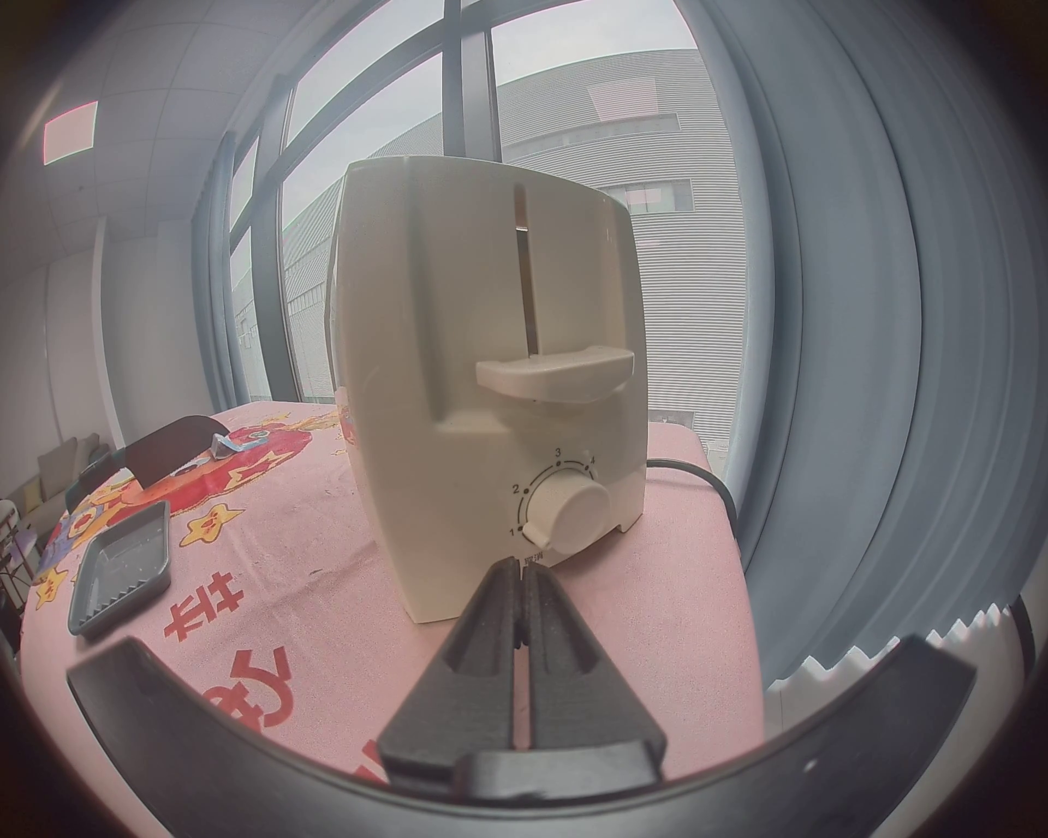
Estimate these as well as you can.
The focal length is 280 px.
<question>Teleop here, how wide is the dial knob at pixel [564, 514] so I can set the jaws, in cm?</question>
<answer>about 3.3 cm</answer>
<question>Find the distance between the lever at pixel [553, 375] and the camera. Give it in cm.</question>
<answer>about 7.4 cm</answer>
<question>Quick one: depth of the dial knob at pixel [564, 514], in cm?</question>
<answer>about 9.2 cm</answer>
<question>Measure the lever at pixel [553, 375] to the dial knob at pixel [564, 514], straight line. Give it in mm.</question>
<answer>about 48 mm</answer>
